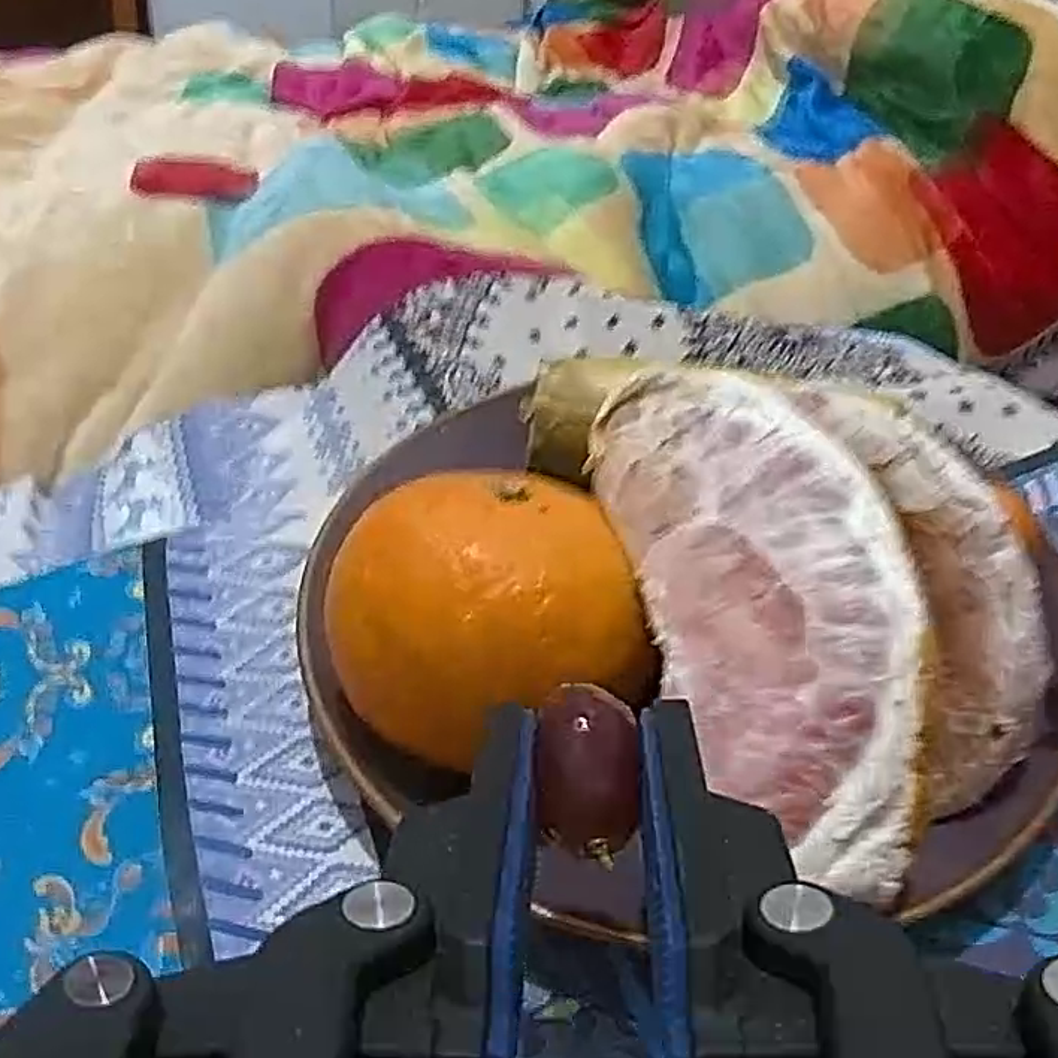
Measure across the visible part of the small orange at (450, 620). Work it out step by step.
Physical span ≈ 5.9 cm
Endpoints: (334, 666), (624, 553)
Span in pixels = √((624 − 334)² + (666 − 553)²) = 311 px
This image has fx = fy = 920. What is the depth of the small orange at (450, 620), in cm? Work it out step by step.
Depth = focal length × physical span / span in pixels = 920 × 5.9 / 311 = 17.5 cm
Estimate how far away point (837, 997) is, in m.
0.07
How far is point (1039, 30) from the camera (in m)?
0.56
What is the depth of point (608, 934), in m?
0.15
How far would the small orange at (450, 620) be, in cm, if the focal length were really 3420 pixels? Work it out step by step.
Depth = focal length × physical span / span in pixels = 3420 × 5.9 / 311 = 64.9 cm
